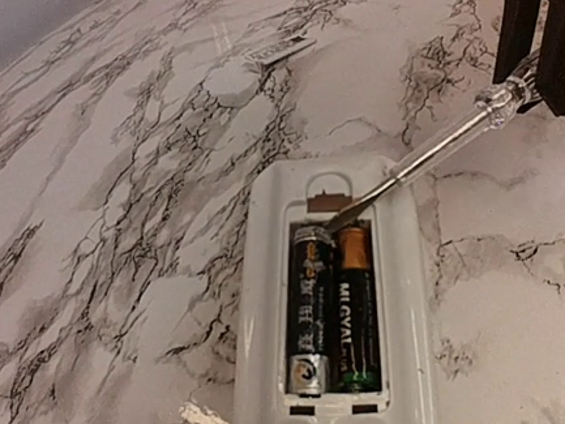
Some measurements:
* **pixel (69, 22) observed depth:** 0.51 m.
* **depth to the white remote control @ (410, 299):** 0.10 m.
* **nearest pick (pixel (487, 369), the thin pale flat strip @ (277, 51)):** Pixel (487, 369).
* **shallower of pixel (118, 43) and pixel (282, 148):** Pixel (282, 148).
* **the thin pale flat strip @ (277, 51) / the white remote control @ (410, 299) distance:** 0.26 m.
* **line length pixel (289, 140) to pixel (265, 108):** 0.04 m.
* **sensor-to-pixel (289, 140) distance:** 0.25 m.
